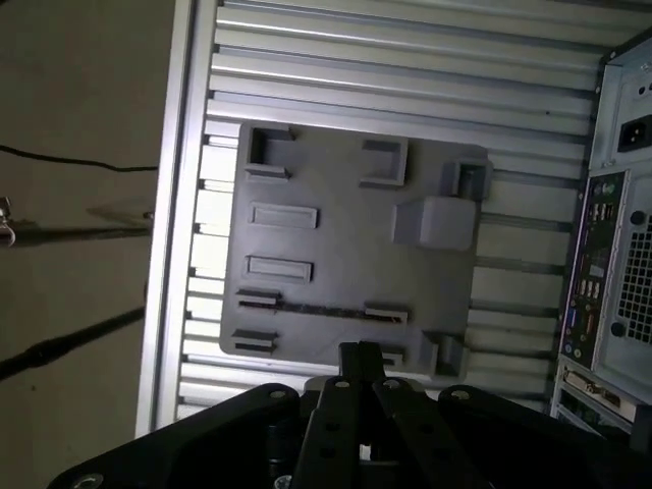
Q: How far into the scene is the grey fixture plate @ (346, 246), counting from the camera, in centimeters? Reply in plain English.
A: From the viewpoint of this photo, the grey fixture plate @ (346, 246) is 35cm away.
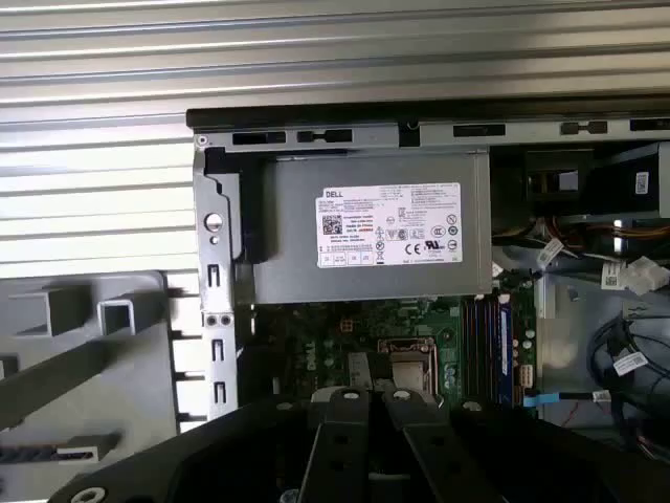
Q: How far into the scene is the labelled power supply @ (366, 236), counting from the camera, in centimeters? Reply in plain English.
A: From the viewpoint of this photo, the labelled power supply @ (366, 236) is 22cm away.
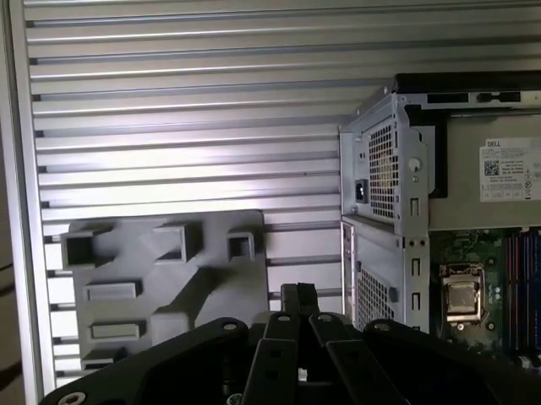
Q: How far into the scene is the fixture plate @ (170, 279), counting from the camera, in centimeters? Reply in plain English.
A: From the viewpoint of this photo, the fixture plate @ (170, 279) is 37cm away.
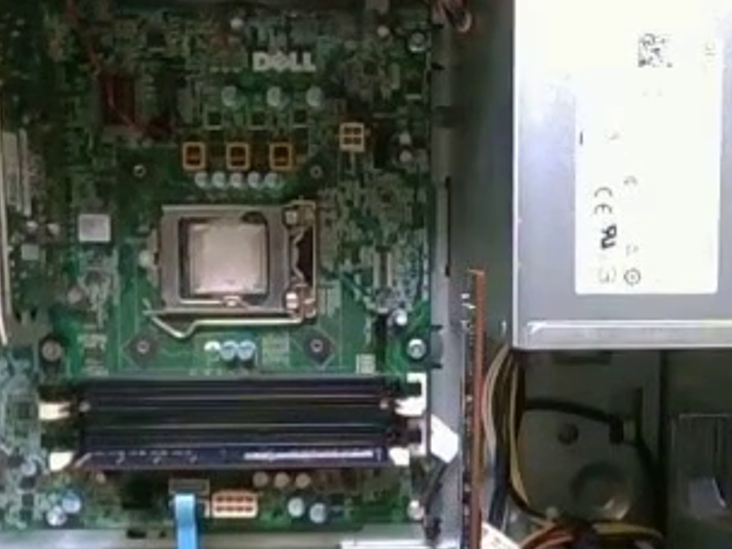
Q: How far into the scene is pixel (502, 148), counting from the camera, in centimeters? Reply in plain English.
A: From the viewpoint of this photo, pixel (502, 148) is 30cm away.
